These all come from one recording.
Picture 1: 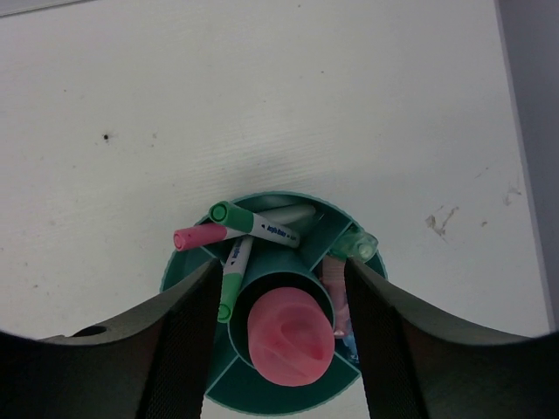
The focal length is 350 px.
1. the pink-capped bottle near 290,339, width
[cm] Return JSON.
{"answer_cm": 4.1}
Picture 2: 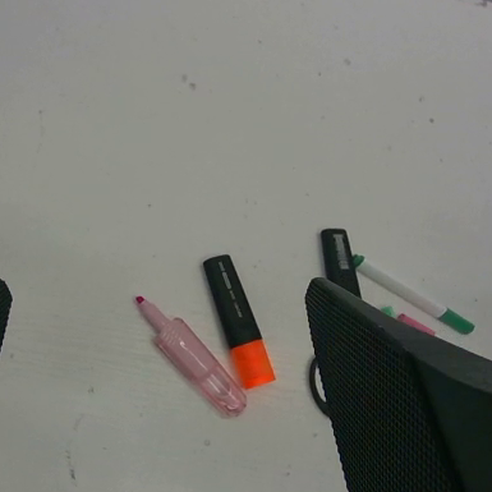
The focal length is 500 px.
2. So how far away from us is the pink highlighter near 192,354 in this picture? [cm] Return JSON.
{"answer_cm": 36.7}
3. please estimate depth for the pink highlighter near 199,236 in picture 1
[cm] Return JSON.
{"answer_cm": 19.9}
